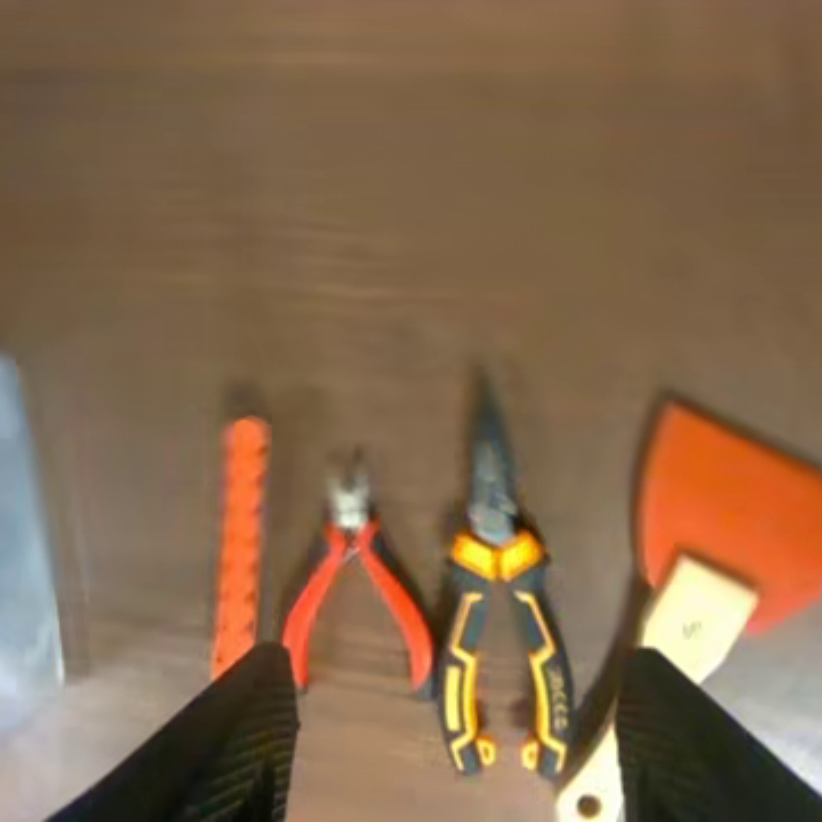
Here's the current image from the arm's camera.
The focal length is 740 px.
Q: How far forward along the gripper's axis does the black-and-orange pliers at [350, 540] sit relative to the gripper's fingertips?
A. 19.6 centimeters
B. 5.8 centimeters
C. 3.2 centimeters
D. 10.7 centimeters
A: A.
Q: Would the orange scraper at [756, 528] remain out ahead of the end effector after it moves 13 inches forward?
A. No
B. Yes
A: A.
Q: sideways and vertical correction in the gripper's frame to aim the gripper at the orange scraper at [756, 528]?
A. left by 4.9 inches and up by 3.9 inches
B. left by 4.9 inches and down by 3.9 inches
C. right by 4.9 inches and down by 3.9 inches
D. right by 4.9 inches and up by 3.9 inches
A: C.
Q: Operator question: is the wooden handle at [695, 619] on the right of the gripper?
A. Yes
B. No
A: A.
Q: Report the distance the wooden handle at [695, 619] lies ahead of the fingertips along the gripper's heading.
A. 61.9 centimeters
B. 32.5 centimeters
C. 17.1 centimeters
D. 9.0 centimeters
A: C.
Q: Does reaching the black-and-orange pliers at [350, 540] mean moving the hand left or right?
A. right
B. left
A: B.
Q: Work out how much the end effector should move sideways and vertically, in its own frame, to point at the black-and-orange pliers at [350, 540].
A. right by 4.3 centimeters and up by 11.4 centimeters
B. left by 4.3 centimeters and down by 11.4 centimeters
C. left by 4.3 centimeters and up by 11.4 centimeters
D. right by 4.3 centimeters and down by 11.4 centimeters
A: B.
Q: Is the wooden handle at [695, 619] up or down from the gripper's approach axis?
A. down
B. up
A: A.
